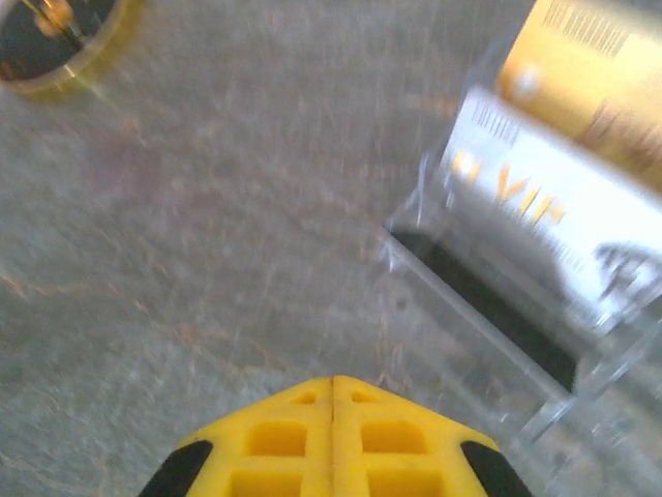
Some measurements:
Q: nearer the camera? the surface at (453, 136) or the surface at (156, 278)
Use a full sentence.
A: Of the two, the surface at (453, 136) and the surface at (156, 278), the one nearest the camera is the surface at (453, 136).
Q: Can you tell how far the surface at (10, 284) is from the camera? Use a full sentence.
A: Along the camera's viewing axis, the surface at (10, 284) is 30.3 cm out.
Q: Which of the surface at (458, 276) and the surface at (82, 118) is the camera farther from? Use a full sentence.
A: Between the surface at (458, 276) and the surface at (82, 118), the object deeper in the scene is the surface at (82, 118).
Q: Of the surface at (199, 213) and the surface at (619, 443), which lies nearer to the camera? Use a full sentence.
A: Between the surface at (199, 213) and the surface at (619, 443), the one that comes first in depth is the surface at (619, 443).
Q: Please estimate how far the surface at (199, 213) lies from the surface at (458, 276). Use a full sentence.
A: The segment joining the surface at (199, 213) and the surface at (458, 276) has a length of 17.2 cm.
